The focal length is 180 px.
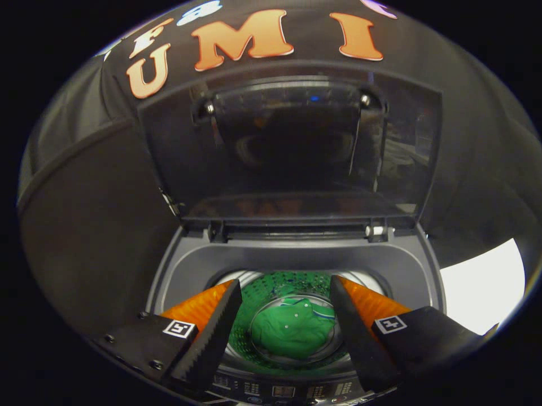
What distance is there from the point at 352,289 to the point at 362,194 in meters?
0.150

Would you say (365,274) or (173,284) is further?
(365,274)

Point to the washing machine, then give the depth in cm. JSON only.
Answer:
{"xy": [189, 265], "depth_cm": 23.9}

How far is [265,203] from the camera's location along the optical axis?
253 mm

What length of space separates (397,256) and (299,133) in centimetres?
22.4

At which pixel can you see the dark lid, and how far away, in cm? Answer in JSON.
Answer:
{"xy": [291, 141], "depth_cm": 19.7}

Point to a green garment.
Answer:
(293,332)

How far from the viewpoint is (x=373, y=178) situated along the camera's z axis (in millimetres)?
206

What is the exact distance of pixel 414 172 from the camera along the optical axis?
0.188 meters

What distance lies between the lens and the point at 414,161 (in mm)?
180

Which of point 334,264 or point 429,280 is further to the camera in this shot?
point 334,264

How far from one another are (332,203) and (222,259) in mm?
189

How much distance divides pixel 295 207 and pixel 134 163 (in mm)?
260

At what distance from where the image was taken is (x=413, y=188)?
20.0 centimetres

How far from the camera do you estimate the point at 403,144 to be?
17.2cm

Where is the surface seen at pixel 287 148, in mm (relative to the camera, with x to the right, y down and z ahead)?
(18, -72, 202)

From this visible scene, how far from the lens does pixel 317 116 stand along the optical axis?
0.175 m

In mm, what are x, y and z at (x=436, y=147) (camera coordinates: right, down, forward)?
(213, -89, 158)

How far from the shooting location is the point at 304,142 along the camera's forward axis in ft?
0.641

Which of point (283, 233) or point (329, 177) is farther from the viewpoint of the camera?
point (283, 233)

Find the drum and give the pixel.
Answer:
(247, 330)
